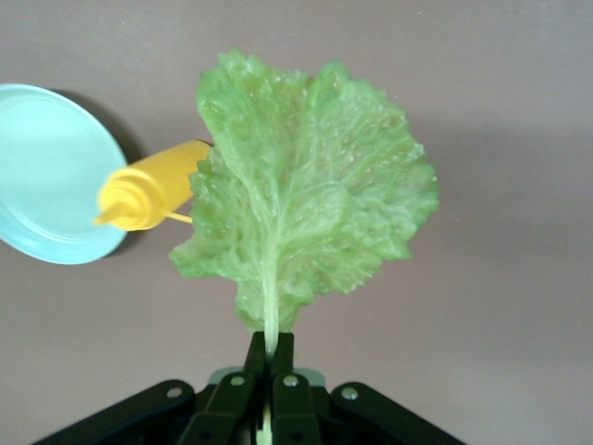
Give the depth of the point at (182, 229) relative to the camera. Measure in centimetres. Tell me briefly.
The point at (182, 229) is at a depth of 41.8cm.
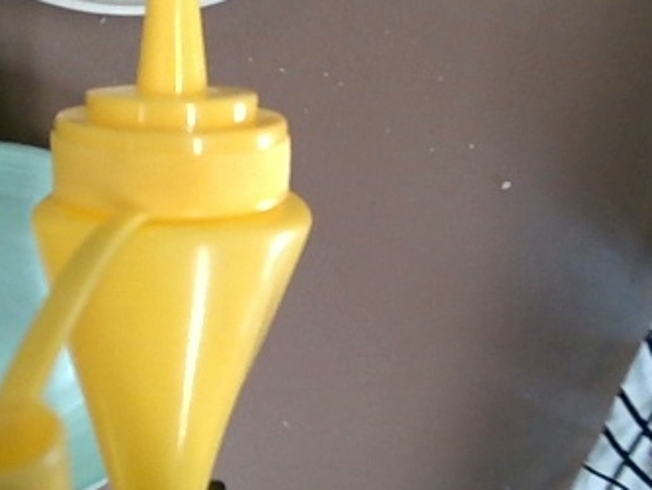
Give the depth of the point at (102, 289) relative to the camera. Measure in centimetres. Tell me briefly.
The point at (102, 289) is at a depth of 11.1cm.
